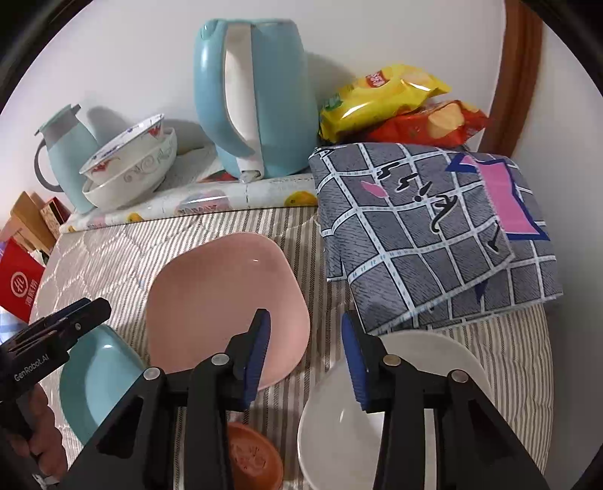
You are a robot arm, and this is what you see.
Need depth of the point at column 194, row 360 from the camera. Measure in metres. 0.178 m
hey which is further back, the point at column 383, row 364 or the point at column 301, row 80 the point at column 301, row 80
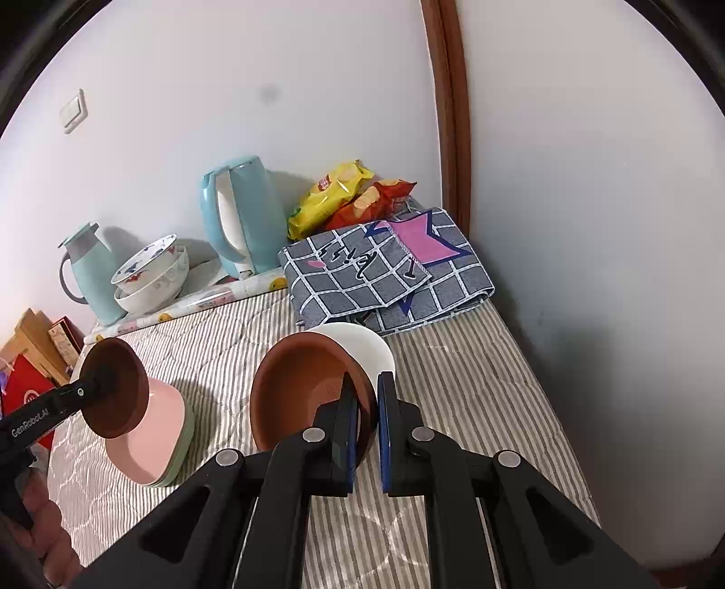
Need depth of the point at column 175, row 354 from the camera. Measure in metres. 0.374 m
hey which is further back, the point at column 306, row 117 or the point at column 456, row 427 the point at column 306, row 117
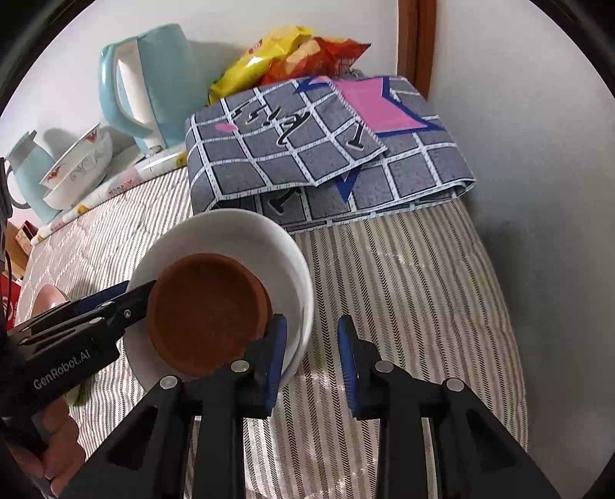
Need depth of the point at column 507, row 336 from the camera. Measure in metres. 0.139 m
hey which is further back, the point at column 429, row 345 or the point at column 258, row 356 the point at column 429, row 345
